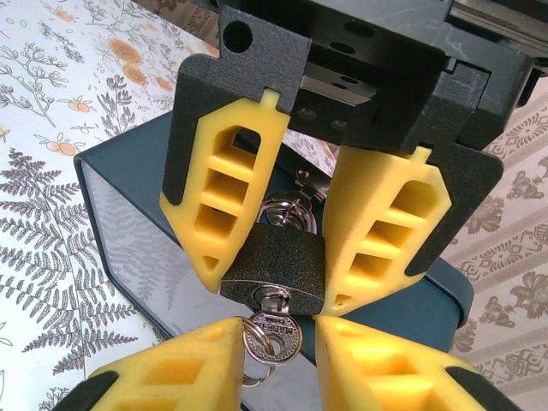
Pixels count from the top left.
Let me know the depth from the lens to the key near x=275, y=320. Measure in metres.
0.10 m

